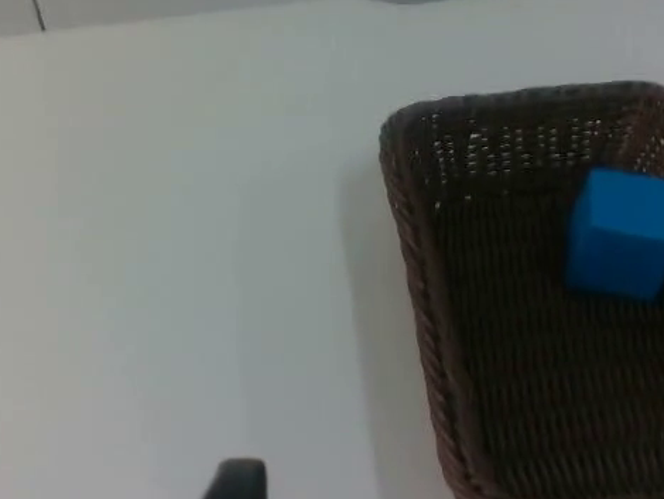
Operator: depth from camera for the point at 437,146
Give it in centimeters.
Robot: 56.7 centimeters
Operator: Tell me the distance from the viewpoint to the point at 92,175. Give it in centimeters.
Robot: 61.7 centimeters
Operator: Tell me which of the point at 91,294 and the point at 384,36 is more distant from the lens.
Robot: The point at 384,36
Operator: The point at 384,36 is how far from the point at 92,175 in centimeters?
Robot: 27.8 centimeters
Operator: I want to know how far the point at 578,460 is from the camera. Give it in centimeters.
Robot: 44.5 centimeters
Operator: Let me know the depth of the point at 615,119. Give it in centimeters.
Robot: 57.0 centimeters
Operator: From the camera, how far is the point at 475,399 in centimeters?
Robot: 47.0 centimeters
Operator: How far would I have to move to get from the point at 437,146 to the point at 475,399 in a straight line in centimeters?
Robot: 17.7 centimeters
